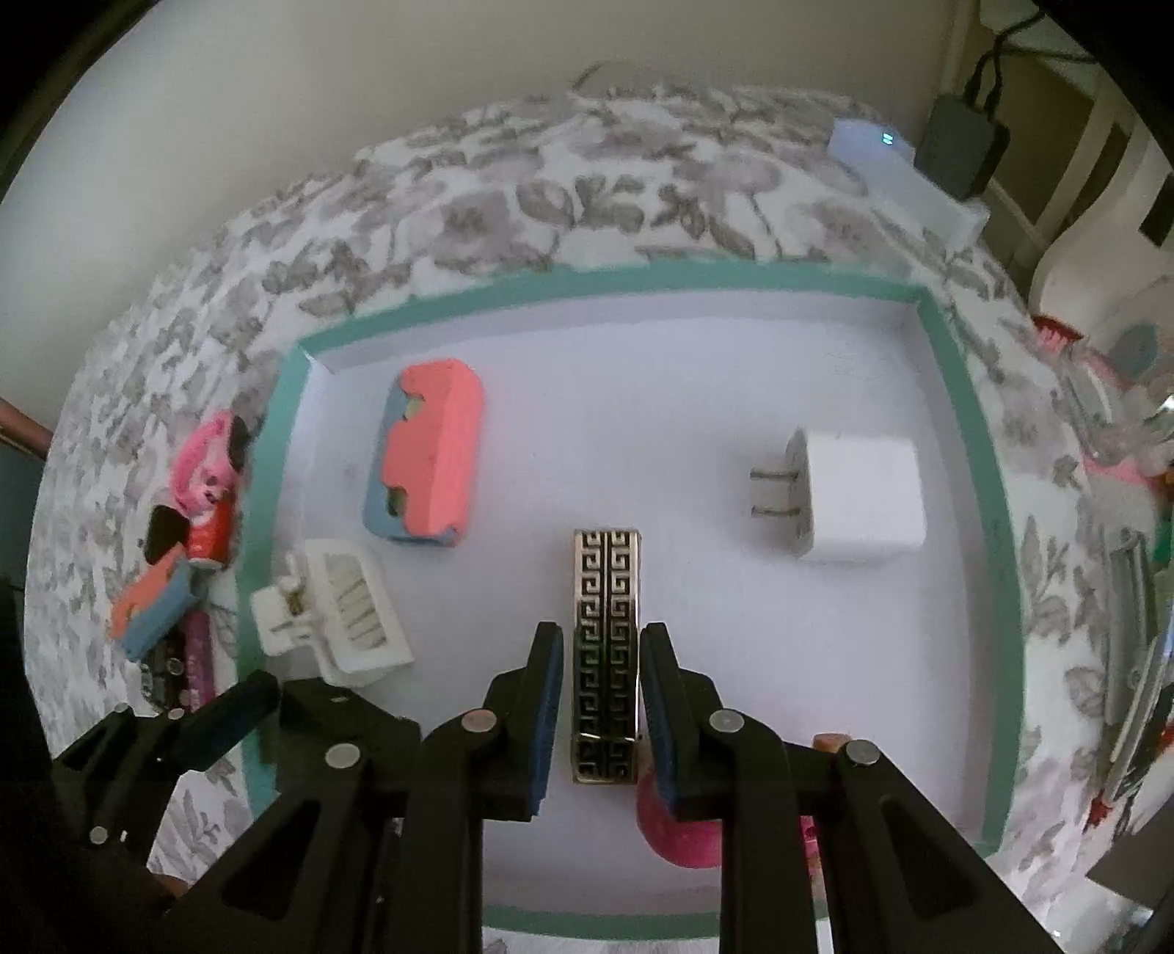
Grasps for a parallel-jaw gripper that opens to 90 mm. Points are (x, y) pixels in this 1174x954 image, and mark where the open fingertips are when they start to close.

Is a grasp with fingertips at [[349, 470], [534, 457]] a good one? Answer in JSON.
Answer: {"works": true}

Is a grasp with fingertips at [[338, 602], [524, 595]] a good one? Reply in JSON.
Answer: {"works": false, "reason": "misses"}

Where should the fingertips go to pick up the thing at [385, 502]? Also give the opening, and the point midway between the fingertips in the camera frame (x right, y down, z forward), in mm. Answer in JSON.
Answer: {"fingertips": [[371, 462], [503, 456]], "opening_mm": 61, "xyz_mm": [-64, -23, 169]}

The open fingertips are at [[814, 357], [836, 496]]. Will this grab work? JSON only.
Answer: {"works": false, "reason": "finger_hits_object"}

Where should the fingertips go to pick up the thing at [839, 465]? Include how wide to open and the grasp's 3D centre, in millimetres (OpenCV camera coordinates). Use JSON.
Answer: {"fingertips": [[789, 418], [906, 577]], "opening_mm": 73, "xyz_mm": [91, -8, 143]}

